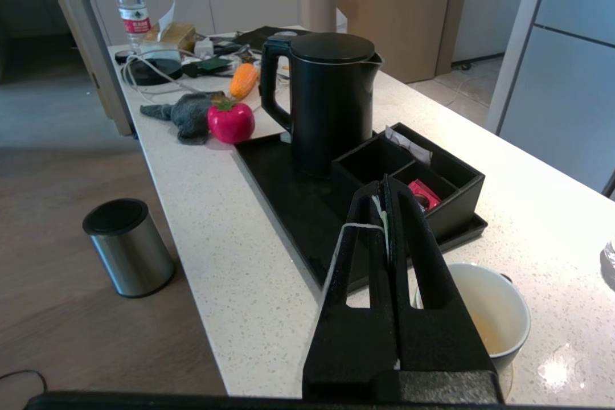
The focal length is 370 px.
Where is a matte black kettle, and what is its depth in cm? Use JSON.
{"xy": [335, 60], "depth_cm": 47.9}
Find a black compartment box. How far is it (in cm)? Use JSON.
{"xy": [377, 158], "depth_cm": 54.9}
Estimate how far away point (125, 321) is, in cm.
136.0
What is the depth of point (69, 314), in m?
1.379
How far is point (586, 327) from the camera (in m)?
0.388
